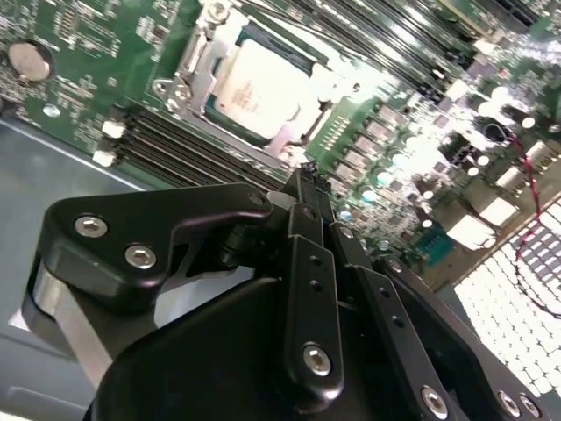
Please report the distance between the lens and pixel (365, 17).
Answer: ~17.1 centimetres
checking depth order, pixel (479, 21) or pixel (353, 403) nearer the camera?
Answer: Pixel (353, 403)
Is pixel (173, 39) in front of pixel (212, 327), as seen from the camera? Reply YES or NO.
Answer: NO
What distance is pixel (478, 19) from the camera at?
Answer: ~17.1 centimetres
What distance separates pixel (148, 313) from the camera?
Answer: ~7.4 centimetres
